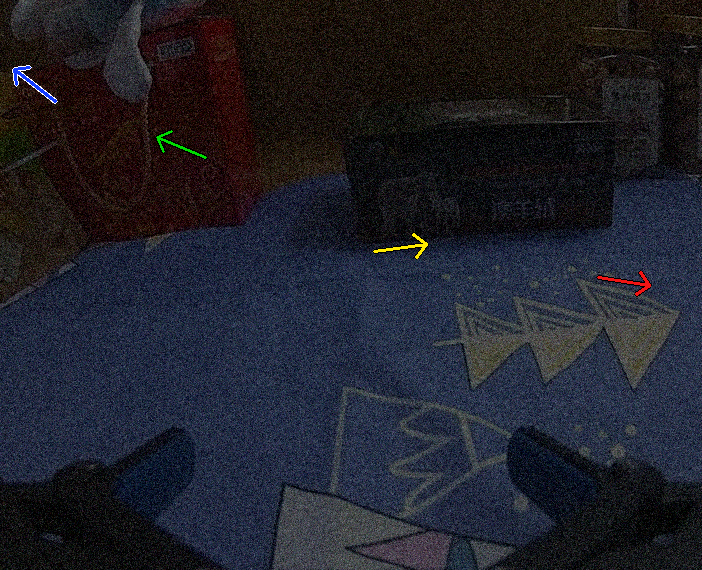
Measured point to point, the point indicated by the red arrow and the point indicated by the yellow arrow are 0.16 m apart.
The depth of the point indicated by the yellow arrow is 0.35 m.
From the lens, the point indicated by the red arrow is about 0.27 m away.
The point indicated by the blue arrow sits 0.48 m from the camera.
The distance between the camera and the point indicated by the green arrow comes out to 0.41 m.
